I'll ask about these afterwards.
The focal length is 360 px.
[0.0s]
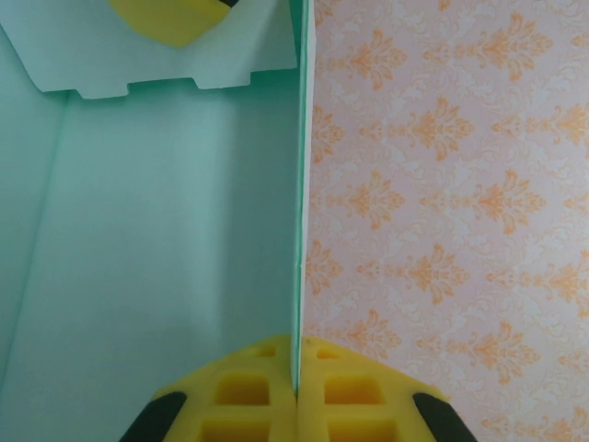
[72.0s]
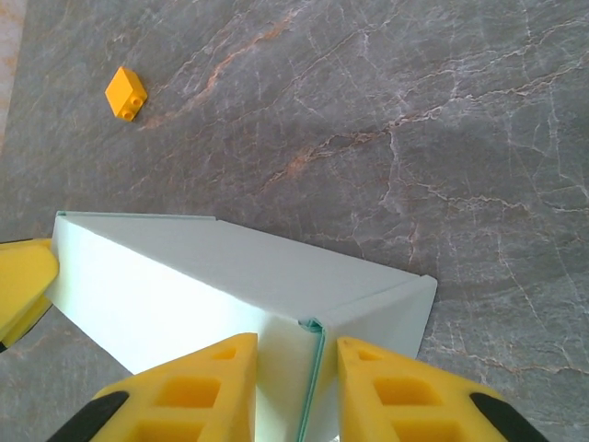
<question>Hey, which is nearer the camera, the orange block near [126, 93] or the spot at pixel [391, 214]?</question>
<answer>The spot at pixel [391, 214].</answer>
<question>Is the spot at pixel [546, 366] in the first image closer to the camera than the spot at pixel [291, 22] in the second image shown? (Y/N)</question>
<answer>N.</answer>
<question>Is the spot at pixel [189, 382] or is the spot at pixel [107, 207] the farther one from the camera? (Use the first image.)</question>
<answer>The spot at pixel [107, 207].</answer>
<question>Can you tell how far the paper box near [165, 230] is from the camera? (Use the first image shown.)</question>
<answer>14.3 centimetres.</answer>
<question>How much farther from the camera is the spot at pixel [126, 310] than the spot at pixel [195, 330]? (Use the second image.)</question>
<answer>2.6 centimetres.</answer>
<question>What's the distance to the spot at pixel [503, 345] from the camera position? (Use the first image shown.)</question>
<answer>34.1 centimetres.</answer>
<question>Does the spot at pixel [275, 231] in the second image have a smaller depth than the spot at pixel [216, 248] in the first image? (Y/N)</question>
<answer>N.</answer>
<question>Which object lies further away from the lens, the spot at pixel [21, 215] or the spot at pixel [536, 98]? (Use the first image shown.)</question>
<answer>The spot at pixel [536, 98].</answer>
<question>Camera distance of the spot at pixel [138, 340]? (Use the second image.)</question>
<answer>13.6 centimetres.</answer>
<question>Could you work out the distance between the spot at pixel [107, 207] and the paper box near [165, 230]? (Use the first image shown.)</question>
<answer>2.6 centimetres.</answer>
